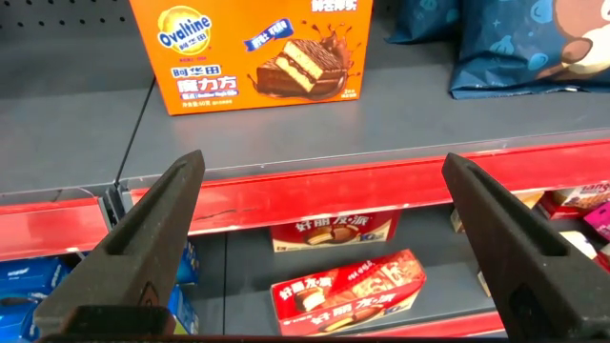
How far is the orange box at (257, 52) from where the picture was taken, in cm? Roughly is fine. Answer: Maybe 26 cm.
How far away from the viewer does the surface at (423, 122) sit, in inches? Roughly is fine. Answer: Close to 11 in.
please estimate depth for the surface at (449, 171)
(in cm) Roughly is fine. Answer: I'd say 12 cm.
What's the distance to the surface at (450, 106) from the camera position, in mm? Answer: Looks like 297 mm.
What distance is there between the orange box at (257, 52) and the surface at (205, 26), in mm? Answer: They're about 45 mm apart.
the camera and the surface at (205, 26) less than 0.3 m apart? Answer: yes
